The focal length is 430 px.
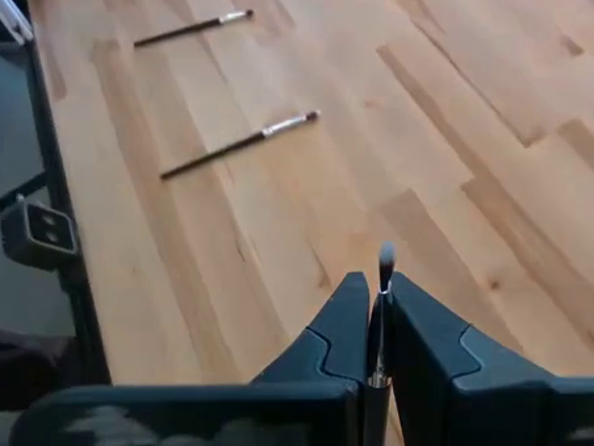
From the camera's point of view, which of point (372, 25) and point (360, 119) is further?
point (372, 25)

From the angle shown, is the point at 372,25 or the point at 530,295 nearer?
the point at 530,295

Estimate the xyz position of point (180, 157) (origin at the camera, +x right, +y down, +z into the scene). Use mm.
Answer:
(-106, -61, 409)

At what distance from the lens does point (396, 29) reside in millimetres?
381

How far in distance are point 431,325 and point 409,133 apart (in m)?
0.288

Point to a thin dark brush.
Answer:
(384, 263)

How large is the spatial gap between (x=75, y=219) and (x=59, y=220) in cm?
2.7

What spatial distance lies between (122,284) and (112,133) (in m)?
0.165

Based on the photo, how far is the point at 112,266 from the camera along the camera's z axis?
38.8cm

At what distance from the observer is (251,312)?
1.076 ft

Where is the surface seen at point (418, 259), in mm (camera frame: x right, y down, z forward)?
(87, 26, 299)

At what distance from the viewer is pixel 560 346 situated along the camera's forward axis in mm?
249

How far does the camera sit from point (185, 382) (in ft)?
1.068

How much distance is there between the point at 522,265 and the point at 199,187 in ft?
0.885

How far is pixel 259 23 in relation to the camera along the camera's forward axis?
44.2cm

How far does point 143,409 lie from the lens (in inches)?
1.40

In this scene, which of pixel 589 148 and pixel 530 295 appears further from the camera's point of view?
pixel 589 148

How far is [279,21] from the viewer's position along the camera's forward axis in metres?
0.434
